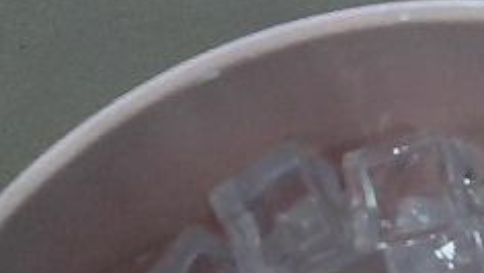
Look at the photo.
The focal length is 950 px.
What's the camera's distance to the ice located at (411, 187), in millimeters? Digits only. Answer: 192
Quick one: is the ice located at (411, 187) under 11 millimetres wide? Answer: no
